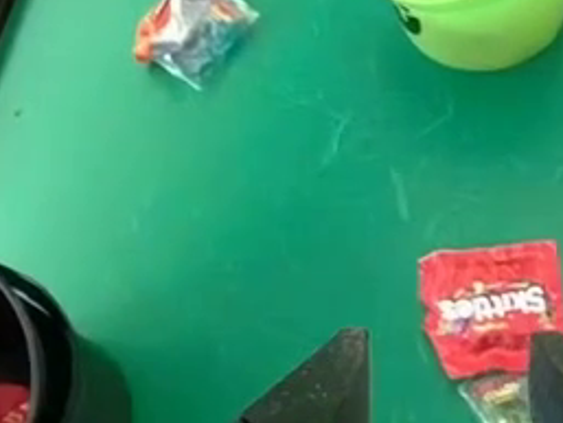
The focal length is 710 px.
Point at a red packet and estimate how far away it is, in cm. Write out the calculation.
Position in the image: (491, 288)
Edges: (488, 247), (501, 372)
Size in pixels = sqrt((501 - 488)^2 + (372 - 247)^2) = 126 px
Actual size: about 7.1 cm
Distance from the camera = focal length * actual size / size in pixels = 710 * 7.1 / 126 = 40.0 cm
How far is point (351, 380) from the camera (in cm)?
8.6
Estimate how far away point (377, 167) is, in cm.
43.8
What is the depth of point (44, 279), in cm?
45.0
